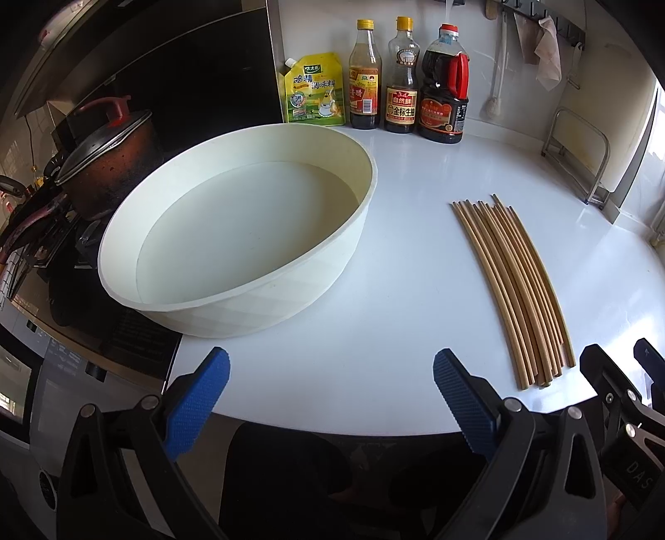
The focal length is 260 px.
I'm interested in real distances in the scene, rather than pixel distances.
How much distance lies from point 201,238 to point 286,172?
14.2 centimetres

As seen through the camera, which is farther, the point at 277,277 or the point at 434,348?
the point at 434,348

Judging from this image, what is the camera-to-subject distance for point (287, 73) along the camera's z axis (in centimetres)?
40.7

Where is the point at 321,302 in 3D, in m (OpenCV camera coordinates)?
(-0.009, 0.020, 0.220)

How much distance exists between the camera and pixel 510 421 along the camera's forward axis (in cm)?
5.4

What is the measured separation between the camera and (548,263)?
9.20 inches

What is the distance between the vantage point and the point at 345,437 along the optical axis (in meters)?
0.153

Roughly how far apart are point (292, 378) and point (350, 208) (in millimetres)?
174

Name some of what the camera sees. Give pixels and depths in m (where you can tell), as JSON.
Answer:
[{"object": "large cream basin", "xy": [233, 237], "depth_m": 0.243}, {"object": "chopsticks", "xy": [515, 287], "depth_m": 0.211}, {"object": "lidded pot", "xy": [108, 154]}]

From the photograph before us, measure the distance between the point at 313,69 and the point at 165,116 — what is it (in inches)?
14.23

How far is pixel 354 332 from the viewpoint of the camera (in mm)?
202

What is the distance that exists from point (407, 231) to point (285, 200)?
0.460 feet

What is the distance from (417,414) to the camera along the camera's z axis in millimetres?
158

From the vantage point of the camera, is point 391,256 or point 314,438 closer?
point 314,438

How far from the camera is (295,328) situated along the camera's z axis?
206mm

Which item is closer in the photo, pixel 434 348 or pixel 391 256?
pixel 434 348

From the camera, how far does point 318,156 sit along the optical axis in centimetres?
30.3

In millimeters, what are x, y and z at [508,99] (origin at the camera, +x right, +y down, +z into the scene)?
(417, -423, 378)
